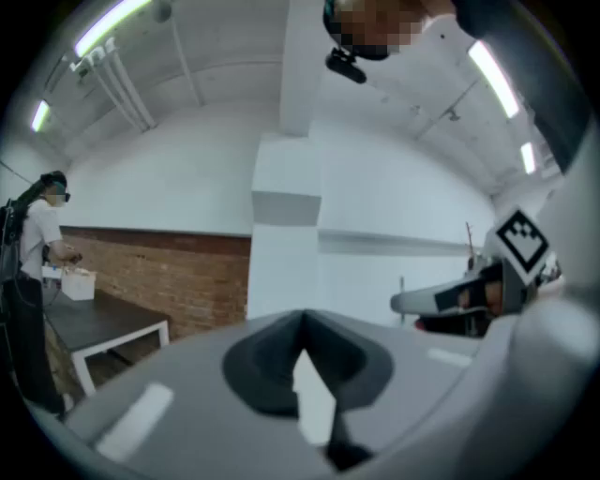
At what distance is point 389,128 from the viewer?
1.520 meters

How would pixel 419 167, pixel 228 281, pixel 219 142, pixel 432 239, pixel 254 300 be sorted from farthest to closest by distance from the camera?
1. pixel 419 167
2. pixel 432 239
3. pixel 219 142
4. pixel 228 281
5. pixel 254 300

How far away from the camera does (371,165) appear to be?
3.948 ft

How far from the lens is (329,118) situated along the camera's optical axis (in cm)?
133.3

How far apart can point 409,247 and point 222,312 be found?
173.7 centimetres

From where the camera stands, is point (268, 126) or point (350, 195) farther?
point (268, 126)

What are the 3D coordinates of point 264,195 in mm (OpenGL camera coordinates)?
(-202, 249, -760)

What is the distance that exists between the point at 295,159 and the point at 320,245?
634 millimetres

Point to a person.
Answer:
(37,245)

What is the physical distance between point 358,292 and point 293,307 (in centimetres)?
55.7

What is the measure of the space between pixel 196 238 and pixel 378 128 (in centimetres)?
240.3

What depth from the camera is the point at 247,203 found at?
93.9 cm

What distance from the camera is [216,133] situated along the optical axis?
1.052 meters

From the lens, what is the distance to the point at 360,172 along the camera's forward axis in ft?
3.776

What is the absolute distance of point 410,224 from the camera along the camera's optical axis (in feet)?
3.608

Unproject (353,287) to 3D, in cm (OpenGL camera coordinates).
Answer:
(41.4, -37.3, -103.5)

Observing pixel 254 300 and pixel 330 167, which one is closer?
pixel 254 300

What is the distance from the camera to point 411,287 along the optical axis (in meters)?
1.113
